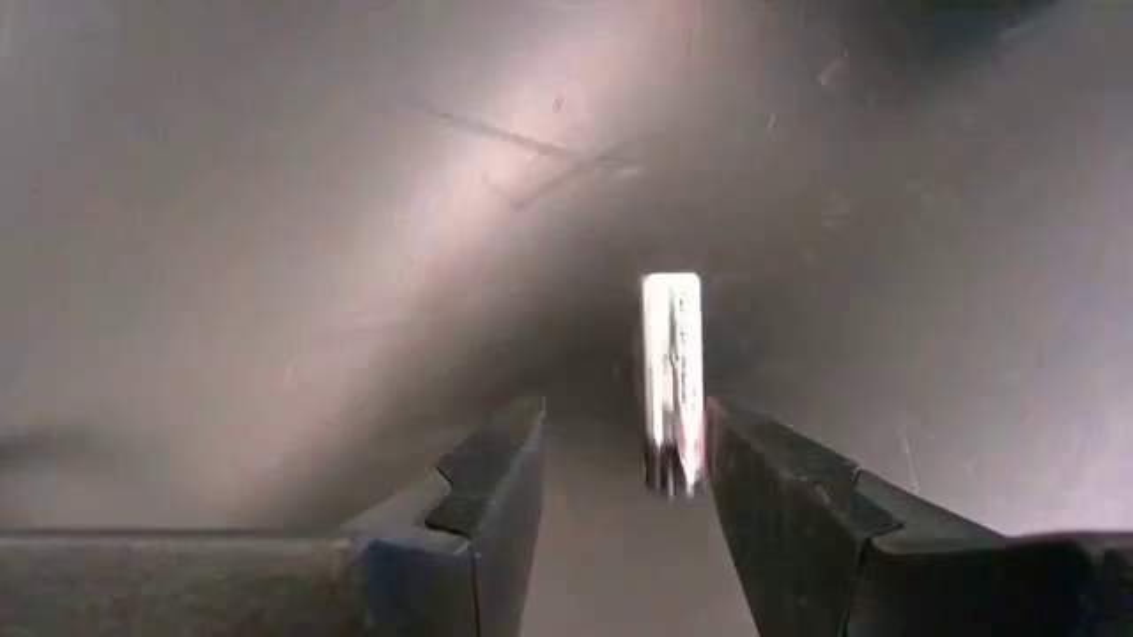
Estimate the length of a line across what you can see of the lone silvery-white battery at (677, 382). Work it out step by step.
True span ≈ 1.4 cm
Edge pixels: (644, 384), (704, 382)
Span in pixels = sqrt((704 - 644)^2 + (384 - 382)^2) = 60 px
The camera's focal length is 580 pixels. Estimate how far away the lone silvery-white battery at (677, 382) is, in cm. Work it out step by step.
Distance = focal length * true span / span in pixels = 580 * 1.4 / 60 = 13.5 cm
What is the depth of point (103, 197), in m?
0.134
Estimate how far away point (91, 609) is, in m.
0.036
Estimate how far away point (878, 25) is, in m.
0.134
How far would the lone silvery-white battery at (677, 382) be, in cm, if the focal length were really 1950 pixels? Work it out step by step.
Distance = focal length * true span / span in pixels = 1950 * 1.4 / 60 = 45.5 cm
